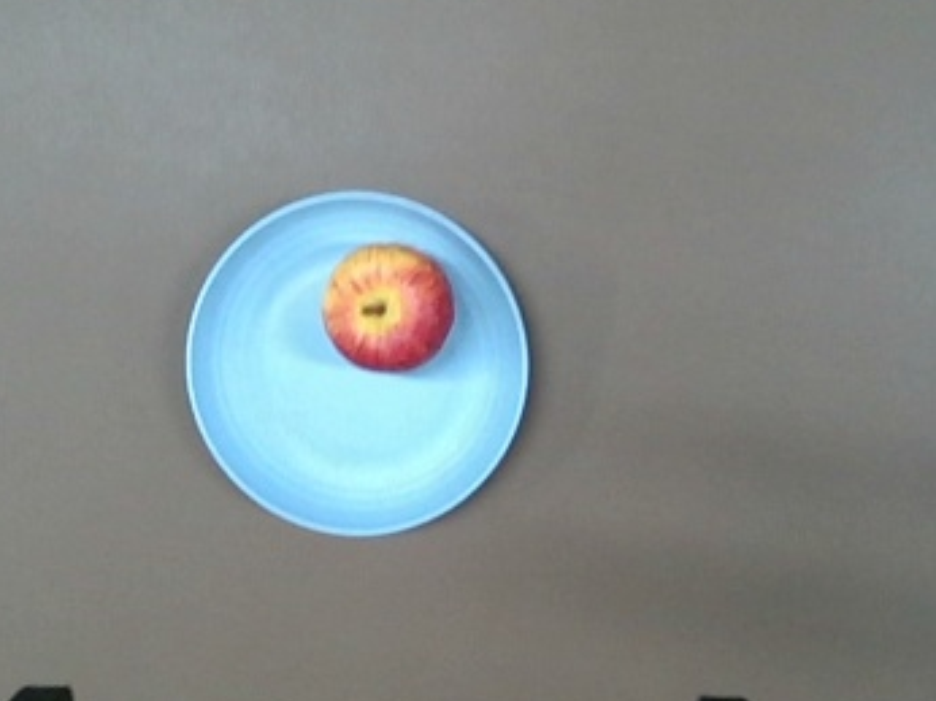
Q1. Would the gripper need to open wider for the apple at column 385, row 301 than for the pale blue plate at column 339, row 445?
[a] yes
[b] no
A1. b

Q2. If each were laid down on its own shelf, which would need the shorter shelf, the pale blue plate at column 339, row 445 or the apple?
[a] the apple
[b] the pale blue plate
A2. a

